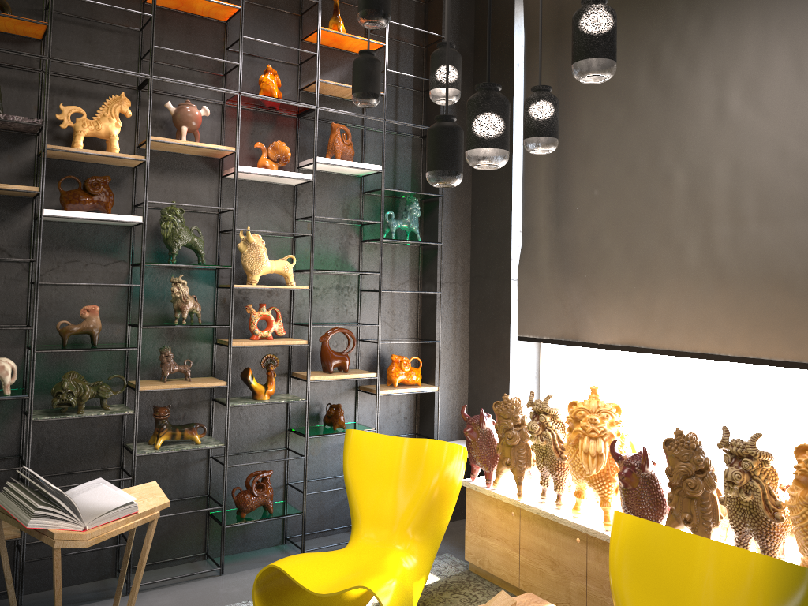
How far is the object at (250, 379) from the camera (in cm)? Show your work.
Endpoints: (266, 354), (266, 400)
Real span ≈ 27.5 cm
Span in pixels = 400 - 354 = 46 px
Focal length ≈ 700 px
Depth = focal length × real span / span in pixels = 700 × 27.5 / 46 = 418.5 cm
